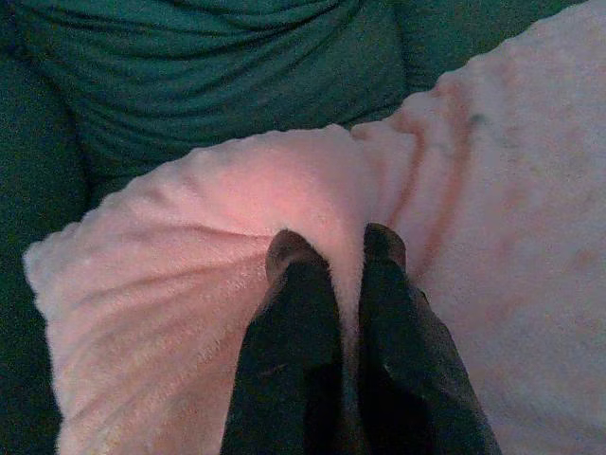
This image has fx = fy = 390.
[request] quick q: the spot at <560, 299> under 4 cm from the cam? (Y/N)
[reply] N
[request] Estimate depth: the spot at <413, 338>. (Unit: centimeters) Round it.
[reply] ~6 cm
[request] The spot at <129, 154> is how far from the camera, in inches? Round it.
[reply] ~19 in
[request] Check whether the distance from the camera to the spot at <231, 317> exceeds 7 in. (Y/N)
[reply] N
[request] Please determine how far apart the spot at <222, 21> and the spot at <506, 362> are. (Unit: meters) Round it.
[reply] ~0.48 m
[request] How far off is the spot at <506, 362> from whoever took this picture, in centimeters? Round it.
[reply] ~8 cm
